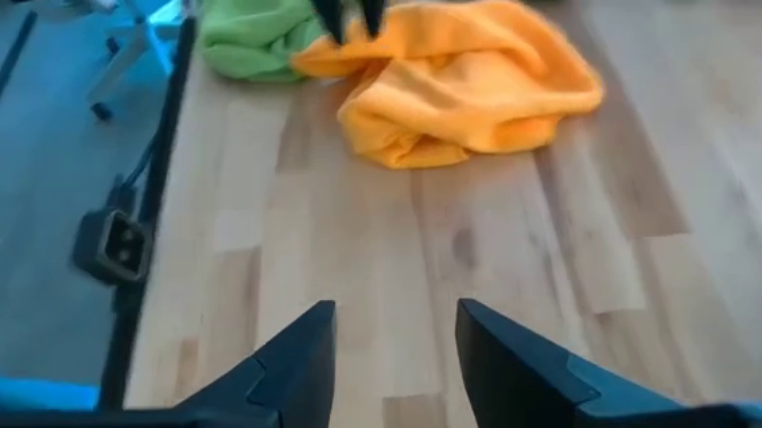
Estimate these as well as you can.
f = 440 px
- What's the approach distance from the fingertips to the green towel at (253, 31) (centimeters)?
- 37.8 cm
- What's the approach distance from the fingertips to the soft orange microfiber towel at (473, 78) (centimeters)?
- 28.9 cm
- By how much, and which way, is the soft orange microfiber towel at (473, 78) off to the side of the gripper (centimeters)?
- right 8.7 cm
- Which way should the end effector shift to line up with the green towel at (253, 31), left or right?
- left
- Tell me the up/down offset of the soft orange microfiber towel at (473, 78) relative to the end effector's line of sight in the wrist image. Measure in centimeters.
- up 5.7 cm
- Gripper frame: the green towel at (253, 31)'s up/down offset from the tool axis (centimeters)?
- up 10.2 cm
